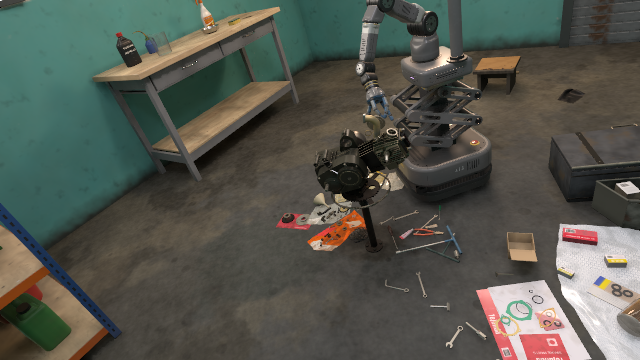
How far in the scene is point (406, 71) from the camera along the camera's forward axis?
5.681 ft

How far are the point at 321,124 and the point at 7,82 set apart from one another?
2.166 meters

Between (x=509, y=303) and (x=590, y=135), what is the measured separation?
98.9 centimetres

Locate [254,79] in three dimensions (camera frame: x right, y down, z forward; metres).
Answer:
(-0.693, -1.063, 3.858)

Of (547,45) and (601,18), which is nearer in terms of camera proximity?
(601,18)

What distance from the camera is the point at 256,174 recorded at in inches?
107.32

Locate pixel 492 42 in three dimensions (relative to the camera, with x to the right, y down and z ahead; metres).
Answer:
(1.654, -1.319, 3.498)

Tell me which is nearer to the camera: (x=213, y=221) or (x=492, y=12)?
(x=213, y=221)

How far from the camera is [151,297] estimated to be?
76.08 inches

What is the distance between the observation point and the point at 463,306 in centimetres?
143.7

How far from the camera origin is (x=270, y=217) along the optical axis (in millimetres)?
2242

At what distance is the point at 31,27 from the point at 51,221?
4.294 feet

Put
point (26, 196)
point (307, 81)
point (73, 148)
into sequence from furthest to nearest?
1. point (307, 81)
2. point (73, 148)
3. point (26, 196)

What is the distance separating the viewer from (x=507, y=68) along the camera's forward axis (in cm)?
263.5

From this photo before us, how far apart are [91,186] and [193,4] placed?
1805mm

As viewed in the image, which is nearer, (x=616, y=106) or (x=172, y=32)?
(x=616, y=106)

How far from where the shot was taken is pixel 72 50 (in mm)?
2571

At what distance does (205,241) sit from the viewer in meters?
2.212

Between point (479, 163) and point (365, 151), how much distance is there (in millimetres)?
724

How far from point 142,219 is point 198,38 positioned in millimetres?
1472

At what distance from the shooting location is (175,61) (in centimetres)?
251.3

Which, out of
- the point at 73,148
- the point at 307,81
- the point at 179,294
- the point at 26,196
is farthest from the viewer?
the point at 307,81

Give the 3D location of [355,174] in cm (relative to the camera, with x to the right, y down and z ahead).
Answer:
(14.4, -2.2, 147.9)
